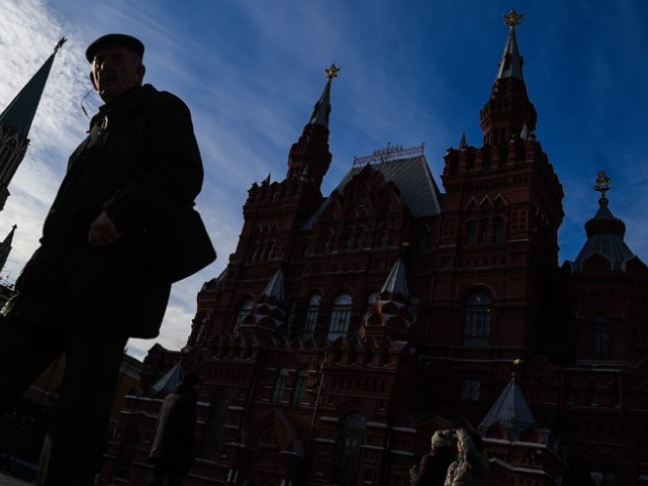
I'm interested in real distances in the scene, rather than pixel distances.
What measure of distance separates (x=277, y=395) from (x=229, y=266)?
34.3 feet

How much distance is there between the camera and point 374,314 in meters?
25.2

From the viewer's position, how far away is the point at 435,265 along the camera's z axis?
2762cm

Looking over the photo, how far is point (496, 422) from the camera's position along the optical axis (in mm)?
20637

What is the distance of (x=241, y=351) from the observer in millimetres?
27461

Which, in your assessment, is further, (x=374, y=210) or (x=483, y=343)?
(x=374, y=210)

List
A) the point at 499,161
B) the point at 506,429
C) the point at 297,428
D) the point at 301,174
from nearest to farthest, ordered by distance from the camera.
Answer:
the point at 506,429, the point at 297,428, the point at 499,161, the point at 301,174

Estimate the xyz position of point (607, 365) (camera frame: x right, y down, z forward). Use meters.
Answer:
(10.82, 4.67, 23.66)

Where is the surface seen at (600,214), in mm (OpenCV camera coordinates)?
(13139, -1390, 28921)

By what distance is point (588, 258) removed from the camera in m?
26.2

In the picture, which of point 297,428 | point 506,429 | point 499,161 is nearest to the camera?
point 506,429

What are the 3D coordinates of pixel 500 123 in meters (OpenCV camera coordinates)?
(9.38, -6.39, 31.60)

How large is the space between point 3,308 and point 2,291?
44.5 meters

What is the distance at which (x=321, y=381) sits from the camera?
24.6 m

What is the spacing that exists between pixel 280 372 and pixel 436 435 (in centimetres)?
1906

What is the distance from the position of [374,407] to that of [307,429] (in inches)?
123

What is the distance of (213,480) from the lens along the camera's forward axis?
24.1 meters

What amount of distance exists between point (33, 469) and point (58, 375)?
11223mm

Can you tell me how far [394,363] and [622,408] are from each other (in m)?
7.88

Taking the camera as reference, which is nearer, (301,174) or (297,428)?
(297,428)

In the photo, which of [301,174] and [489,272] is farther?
[301,174]

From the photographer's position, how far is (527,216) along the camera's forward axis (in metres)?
26.3

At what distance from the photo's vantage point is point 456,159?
29.8m
